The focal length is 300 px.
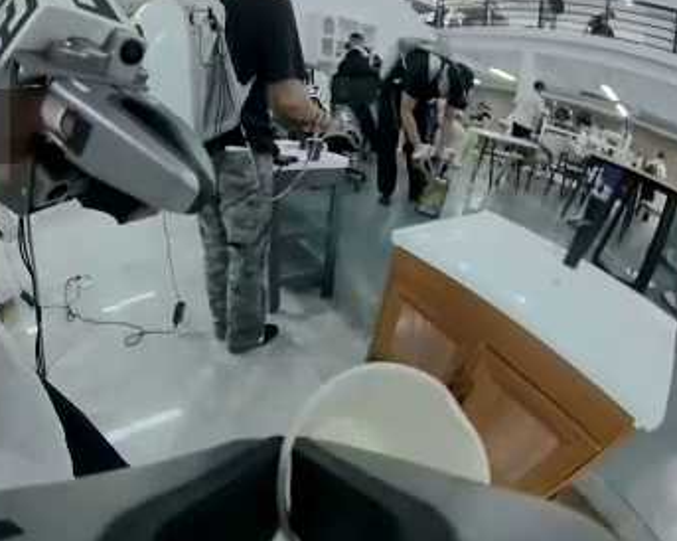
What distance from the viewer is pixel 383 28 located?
3.786m

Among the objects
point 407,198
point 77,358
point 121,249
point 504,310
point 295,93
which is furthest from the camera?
point 407,198

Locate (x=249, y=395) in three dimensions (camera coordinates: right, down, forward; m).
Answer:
(-0.346, 0.502, 1.086)

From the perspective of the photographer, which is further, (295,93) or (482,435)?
(295,93)

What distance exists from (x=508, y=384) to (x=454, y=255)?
0.279m

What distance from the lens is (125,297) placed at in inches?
57.08

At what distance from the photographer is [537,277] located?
65.5 centimetres

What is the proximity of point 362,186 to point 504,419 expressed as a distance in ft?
8.122

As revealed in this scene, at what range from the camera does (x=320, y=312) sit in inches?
62.18

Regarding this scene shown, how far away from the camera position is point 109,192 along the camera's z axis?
150mm

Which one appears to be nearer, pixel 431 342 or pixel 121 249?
pixel 431 342

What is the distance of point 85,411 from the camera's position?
0.839 m

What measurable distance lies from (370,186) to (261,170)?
1951 millimetres

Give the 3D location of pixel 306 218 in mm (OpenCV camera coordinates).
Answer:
(-166, -284, 1590)

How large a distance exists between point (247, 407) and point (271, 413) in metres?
0.097

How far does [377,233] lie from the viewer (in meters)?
1.951

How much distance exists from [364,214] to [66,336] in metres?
2.047

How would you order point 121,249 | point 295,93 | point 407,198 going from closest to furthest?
point 295,93 < point 121,249 < point 407,198

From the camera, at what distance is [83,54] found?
112 mm

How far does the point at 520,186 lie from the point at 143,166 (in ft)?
14.389

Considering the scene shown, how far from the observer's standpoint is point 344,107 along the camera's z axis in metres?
2.496

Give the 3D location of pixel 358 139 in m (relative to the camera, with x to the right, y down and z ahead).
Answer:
(0.180, -1.080, 2.380)

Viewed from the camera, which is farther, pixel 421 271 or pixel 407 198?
pixel 407 198
